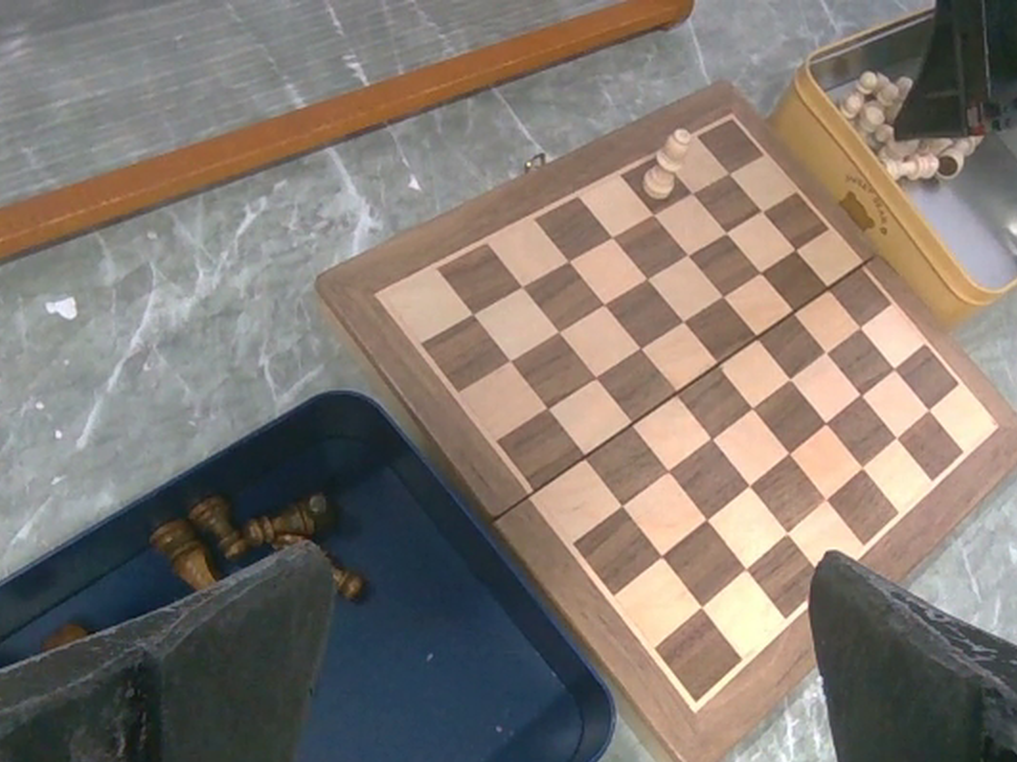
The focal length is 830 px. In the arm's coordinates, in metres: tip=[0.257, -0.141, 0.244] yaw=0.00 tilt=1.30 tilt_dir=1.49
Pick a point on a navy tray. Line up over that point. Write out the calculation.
Navy tray: at (458, 726)
Where the gripper would land: (437, 706)
Offset right in the picture ≈ 0.009 m
Offset up in the picture ≈ -0.008 m
Picture right, in the arm's axes = (cos(yaw), sin(yaw)) = (cos(0.00), sin(0.00)) = (1.000, 0.000)
Picture up, in the arm's axes = (-sin(yaw), cos(yaw)) = (0.000, 1.000)
Move = offset right * picture right + offset up * picture up = 0.009 * (1.000, 0.000) + (-0.008) * (0.000, 1.000) = (0.009, -0.008) m
Target = tip + move = (0.257, -0.141) + (0.009, -0.008) = (0.266, -0.149) m
Distance to move = sqrt(0.009^2 + (-0.008)^2) = 0.012 m
Lined up to begin with (within 0.02 m)? 0.012 < 0.02, so yes
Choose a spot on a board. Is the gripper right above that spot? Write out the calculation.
Board: at (678, 381)
Where the gripper would land: (437, 706)
Offset right in the picture ≈ 0.104 m
Offset up in the picture ≈ 0.162 m
Picture right, in the arm's axes = (cos(yaw), sin(yaw)) = (cos(0.00), sin(0.00)) = (1.000, 0.000)
Picture up, in the arm's axes = (-sin(yaw), cos(yaw)) = (0.000, 1.000)
Move = offset right * picture right + offset up * picture up = 0.104 * (1.000, 0.000) + 0.162 * (0.000, 1.000) = (0.104, 0.162) m
Target = tip + move = (0.257, -0.141) + (0.104, 0.162) = (0.361, 0.021) m
Distance to move = sqrt(0.104^2 + 0.162^2) = 0.193 m
Lined up (within 0.02 m)? 0.193 >= 0.02, so no
